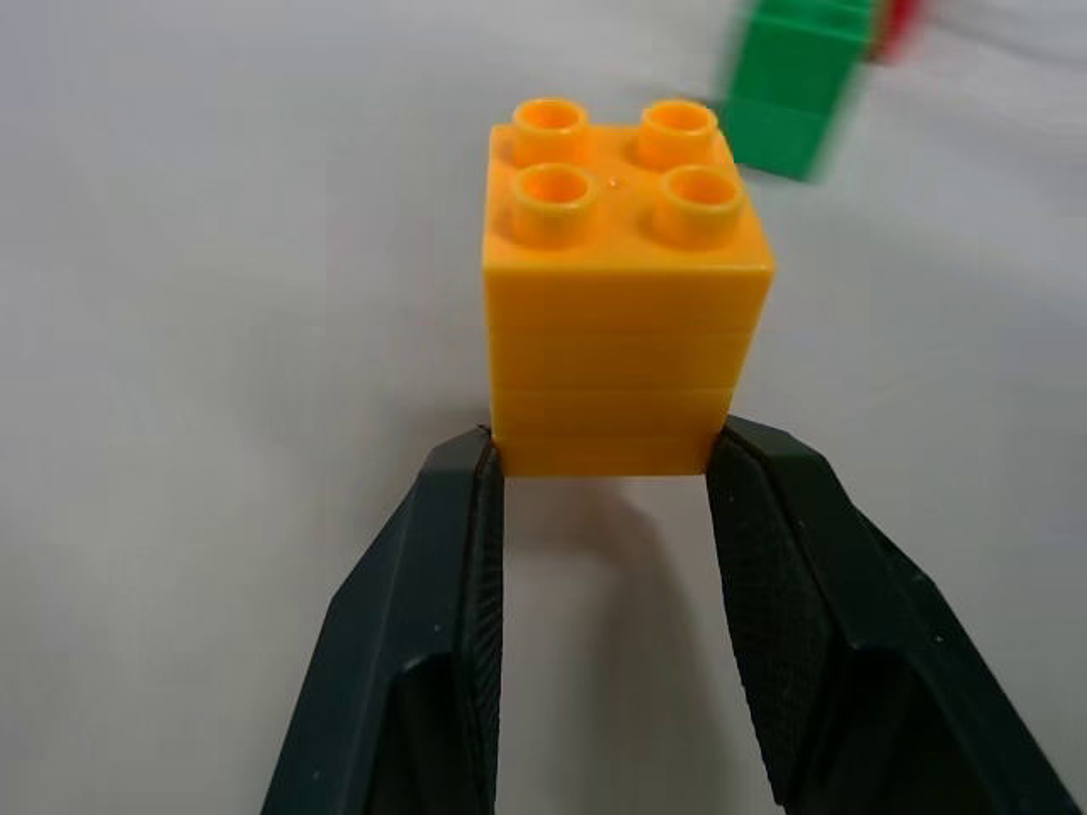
the yellow cube width ... 1.3 inches
max dimension of the yellow cube ... 2.0 inches
